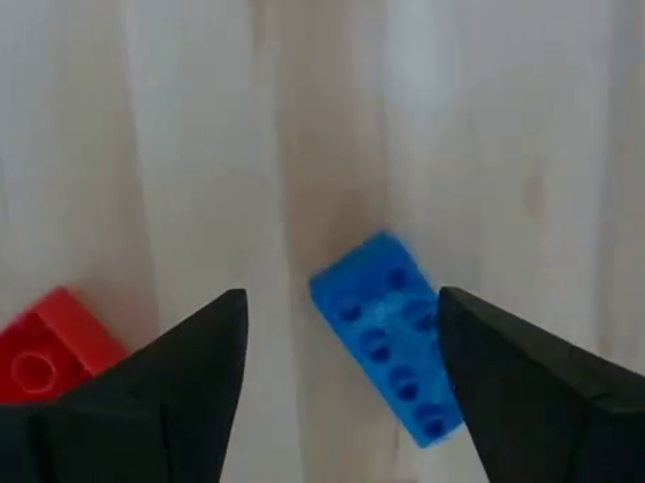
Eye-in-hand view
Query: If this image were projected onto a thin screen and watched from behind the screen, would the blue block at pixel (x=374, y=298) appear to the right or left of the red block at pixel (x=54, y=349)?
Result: Left.
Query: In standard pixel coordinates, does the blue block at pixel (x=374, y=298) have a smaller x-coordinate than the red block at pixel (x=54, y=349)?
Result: No.
